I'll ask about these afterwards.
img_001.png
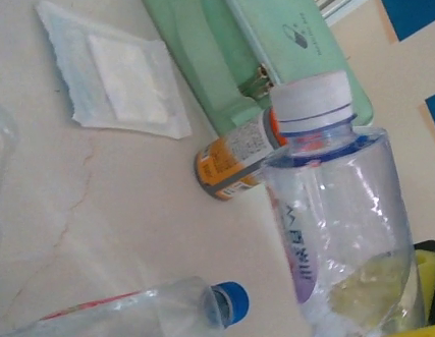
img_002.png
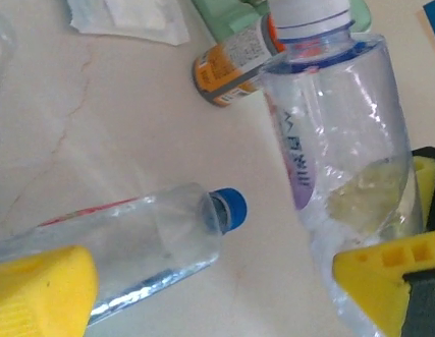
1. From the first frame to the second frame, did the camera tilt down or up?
Down
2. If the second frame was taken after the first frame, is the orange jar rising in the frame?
Yes
